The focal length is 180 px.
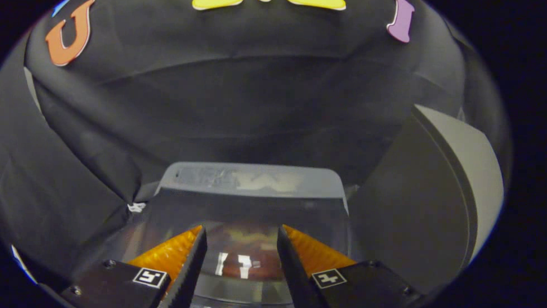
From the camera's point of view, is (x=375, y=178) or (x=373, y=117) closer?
(x=373, y=117)

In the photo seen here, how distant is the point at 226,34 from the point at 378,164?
3.084 feet

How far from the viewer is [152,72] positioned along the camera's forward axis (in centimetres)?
37.0

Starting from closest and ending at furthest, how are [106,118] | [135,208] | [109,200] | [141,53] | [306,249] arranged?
[306,249], [141,53], [106,118], [109,200], [135,208]

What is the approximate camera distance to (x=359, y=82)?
1.602 ft

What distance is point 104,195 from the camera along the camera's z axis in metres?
0.621

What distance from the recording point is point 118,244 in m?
0.694

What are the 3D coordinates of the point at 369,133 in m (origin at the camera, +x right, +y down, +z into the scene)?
(0.413, -0.102, 0.680)

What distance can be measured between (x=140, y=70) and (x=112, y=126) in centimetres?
32.9

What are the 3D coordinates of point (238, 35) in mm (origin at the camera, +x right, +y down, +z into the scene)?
(-70, -332, 337)

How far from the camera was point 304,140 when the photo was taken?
2.266ft

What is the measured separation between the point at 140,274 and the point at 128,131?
715 millimetres

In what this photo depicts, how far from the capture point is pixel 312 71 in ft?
1.482

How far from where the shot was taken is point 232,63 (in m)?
0.404

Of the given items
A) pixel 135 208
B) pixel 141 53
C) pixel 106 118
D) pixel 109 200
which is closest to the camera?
pixel 141 53

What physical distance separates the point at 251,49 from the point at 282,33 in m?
0.095

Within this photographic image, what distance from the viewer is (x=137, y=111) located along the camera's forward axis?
1.540 feet

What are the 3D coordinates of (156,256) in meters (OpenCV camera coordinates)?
(-0.074, 0.079, 0.080)

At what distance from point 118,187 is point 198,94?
2.656 ft

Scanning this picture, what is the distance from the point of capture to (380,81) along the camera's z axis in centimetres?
48.3

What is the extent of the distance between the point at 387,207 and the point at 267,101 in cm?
87.0

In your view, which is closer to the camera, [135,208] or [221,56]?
[221,56]

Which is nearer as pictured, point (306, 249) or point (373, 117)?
point (306, 249)
